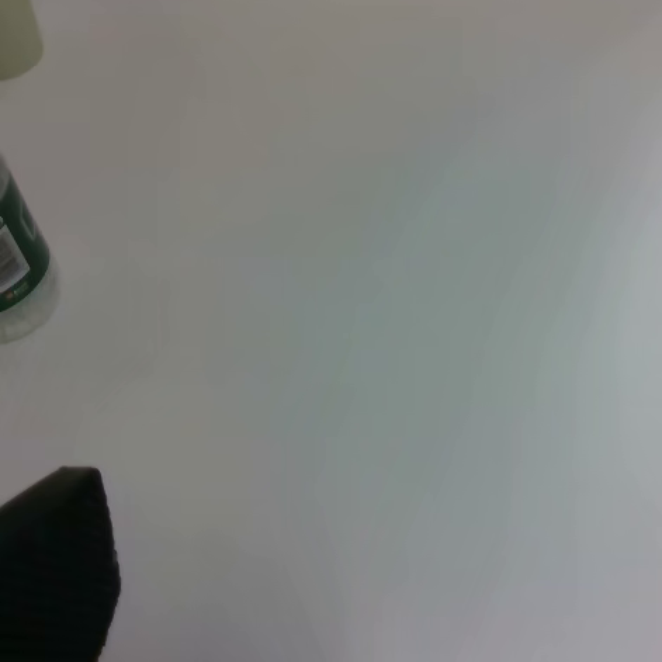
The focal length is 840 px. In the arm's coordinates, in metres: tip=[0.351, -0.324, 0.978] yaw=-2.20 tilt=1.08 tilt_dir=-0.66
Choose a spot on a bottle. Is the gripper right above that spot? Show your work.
Bottle: at (30, 290)
Where the gripper would land: below the image
Offset right in the image ≈ -0.187 m
Offset up in the image ≈ 0.215 m
Image right, in the arm's axes = (cos(yaw), sin(yaw)) = (cos(-2.20), sin(-2.20)) = (-0.589, -0.808)
Image up, in the arm's axes = (-sin(yaw), cos(yaw)) = (0.808, -0.589)
Move = offset right × image right + offset up × image up = -0.187 × (-0.589, -0.808) + 0.215 × (0.808, -0.589) = (0.284, 0.024) m
Target = tip + move = (0.351, -0.324) + (0.284, 0.024) = (0.635, -0.300) m
Distance to move = √(0.284² + 0.024²) = 0.285 m
Lined up (within 0.02 m)? 0.285 ≥ 0.02, so no
